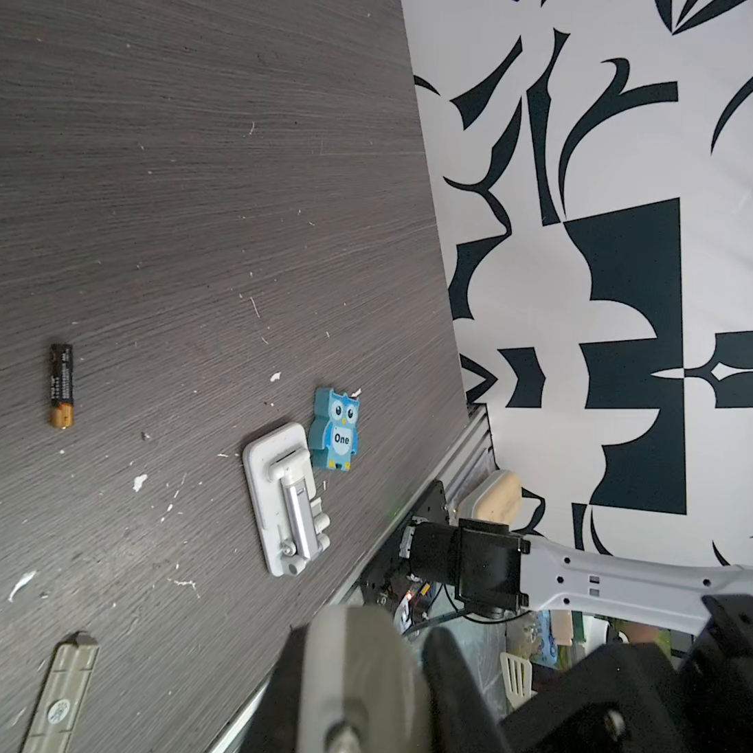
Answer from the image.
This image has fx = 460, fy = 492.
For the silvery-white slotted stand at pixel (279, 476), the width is 5.3 centimetres.
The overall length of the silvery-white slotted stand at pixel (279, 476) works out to 11.0 centimetres.
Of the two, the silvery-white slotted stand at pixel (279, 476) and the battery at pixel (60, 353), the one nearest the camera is the battery.
